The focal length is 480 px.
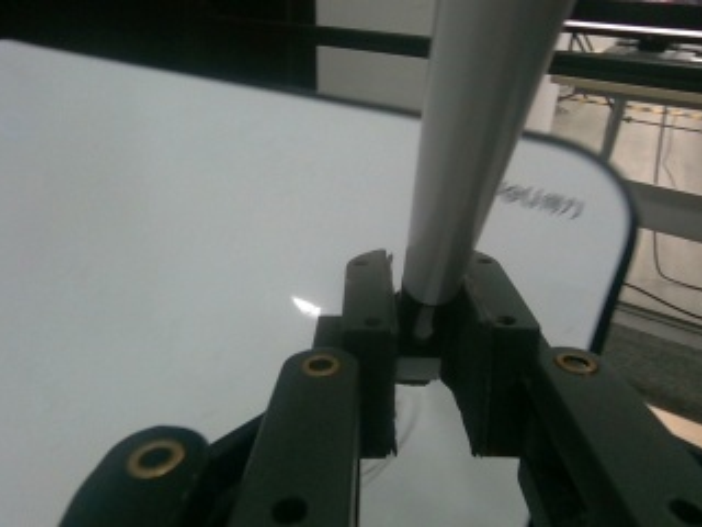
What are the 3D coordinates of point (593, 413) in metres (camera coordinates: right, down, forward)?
(0.031, 0.019, 0.059)

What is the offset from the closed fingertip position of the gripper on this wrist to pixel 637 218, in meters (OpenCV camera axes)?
(0.072, -0.020, 0.027)

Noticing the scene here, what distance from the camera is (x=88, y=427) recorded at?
17.4cm

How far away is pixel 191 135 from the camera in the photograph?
0.222 meters

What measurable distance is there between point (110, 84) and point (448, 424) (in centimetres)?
24.6

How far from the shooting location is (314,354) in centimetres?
7.4

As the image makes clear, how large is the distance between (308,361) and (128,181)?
0.185m

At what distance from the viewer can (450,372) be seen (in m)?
0.092

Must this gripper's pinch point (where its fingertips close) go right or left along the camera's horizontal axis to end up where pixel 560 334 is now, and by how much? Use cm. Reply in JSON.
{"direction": "right", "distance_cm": 4.5}

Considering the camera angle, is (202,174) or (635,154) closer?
(202,174)

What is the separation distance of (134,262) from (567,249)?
16.5 cm

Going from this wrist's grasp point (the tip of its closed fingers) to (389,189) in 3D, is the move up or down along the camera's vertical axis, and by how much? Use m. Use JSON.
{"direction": "up", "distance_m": 0.033}

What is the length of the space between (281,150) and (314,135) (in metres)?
0.015

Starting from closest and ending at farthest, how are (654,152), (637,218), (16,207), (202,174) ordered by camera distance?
1. (637,218)
2. (202,174)
3. (16,207)
4. (654,152)

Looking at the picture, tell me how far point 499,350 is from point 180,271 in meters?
0.147

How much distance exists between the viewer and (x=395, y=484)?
13.4 cm

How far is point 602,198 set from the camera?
143 millimetres

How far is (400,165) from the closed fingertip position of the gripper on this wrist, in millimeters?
79

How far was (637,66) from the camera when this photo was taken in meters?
0.798

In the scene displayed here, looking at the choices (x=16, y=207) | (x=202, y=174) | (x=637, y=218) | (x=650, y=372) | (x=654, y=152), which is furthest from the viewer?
(x=654, y=152)

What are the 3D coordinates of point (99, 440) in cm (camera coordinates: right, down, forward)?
(-8.7, 6.2, 17.0)

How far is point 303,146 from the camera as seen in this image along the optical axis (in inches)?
7.77

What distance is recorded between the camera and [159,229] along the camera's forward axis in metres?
0.203

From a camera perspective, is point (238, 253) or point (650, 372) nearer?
point (238, 253)

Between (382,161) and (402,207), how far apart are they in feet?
0.074

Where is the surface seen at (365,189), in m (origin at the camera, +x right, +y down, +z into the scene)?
(0.006, -0.027, 0.178)

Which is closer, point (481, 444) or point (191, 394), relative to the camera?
point (481, 444)
